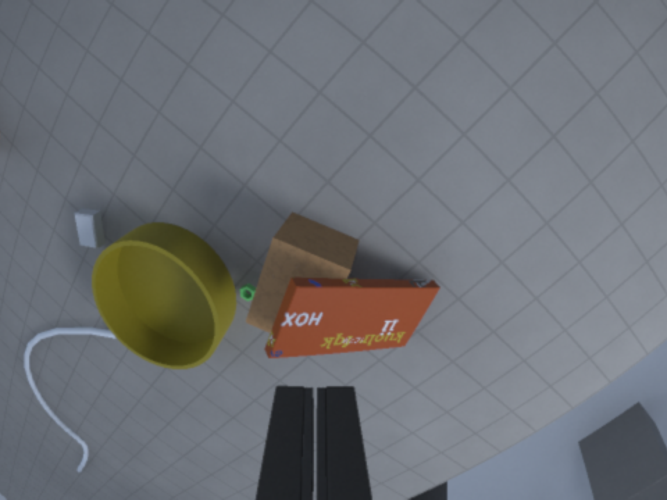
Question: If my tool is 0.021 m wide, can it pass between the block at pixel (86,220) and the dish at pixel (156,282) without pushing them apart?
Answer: no

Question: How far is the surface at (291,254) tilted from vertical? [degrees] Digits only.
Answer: 89

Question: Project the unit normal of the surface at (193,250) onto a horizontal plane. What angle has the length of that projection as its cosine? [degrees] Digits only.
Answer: 1

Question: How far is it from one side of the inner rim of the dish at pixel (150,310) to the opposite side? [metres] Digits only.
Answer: 0.093

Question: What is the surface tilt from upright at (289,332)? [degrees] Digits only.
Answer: 53

